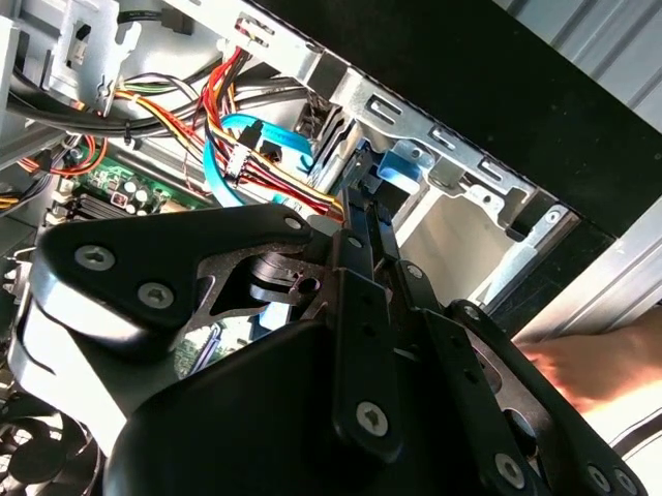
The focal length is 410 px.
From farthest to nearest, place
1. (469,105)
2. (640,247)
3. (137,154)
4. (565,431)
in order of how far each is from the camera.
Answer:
1. (640,247)
2. (137,154)
3. (469,105)
4. (565,431)

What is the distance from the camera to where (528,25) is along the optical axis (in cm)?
27.5

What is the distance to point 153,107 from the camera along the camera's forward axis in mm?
230

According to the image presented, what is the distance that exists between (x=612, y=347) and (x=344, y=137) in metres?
0.376

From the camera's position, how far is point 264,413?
0.216 ft

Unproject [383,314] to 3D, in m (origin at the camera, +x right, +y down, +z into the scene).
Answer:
(0.012, 0.015, 0.091)

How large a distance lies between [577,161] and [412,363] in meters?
0.099

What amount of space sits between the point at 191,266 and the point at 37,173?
0.244 meters

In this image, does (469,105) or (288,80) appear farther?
(288,80)

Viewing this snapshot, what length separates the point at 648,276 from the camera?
1.248 feet

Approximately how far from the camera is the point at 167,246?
0.272 feet

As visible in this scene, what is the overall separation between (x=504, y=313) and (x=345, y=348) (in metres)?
0.120

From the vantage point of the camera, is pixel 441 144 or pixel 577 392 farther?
pixel 577 392

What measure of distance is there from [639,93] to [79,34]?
0.374m

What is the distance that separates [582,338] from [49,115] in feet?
1.570

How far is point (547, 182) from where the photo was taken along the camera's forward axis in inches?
5.63

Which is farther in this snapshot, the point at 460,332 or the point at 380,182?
the point at 380,182

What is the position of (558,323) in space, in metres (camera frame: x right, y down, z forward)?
(0.229, 0.078, 0.408)

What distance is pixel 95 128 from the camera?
9.23 inches

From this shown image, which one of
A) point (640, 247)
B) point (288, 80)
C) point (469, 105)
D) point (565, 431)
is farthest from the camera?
point (640, 247)

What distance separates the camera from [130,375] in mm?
69

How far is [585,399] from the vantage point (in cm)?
37.9

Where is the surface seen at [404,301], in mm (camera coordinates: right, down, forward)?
(21, 15, 112)
